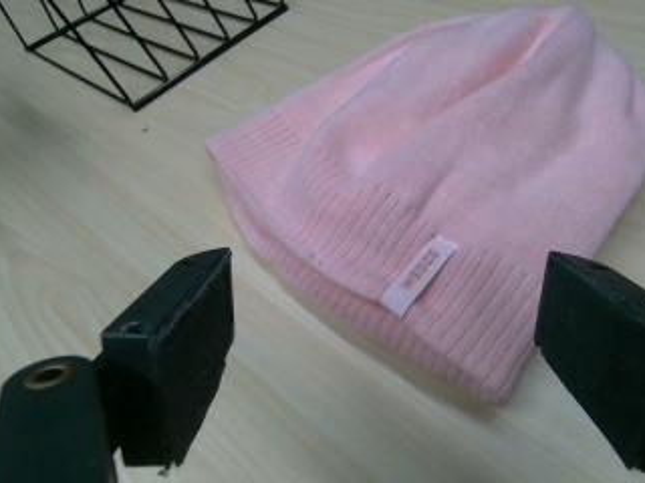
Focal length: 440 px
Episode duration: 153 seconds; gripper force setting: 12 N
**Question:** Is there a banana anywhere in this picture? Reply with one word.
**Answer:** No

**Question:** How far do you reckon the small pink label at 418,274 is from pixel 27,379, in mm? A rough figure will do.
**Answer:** 124

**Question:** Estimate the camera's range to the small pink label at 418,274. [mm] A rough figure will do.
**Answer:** 160

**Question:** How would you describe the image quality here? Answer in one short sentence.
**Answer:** The picture is slightly soft and grainy, but the main things are easy to make out.

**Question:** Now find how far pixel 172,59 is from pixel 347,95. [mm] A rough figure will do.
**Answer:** 184

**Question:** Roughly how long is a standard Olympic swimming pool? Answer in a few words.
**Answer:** 50 metres

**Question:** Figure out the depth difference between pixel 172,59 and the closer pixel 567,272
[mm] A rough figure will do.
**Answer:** 270

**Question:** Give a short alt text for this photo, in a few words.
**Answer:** Pink knit beanie between gripper fingers

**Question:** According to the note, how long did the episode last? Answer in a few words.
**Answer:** 153 seconds

